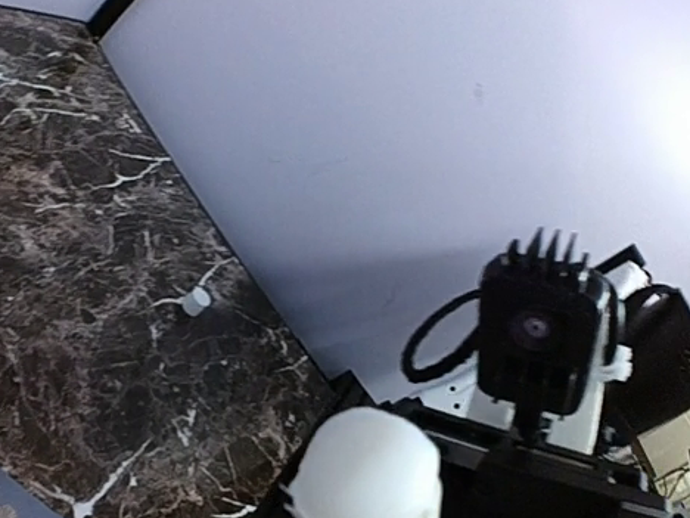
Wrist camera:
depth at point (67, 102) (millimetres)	554
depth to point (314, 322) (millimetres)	764
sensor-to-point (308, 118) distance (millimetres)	704
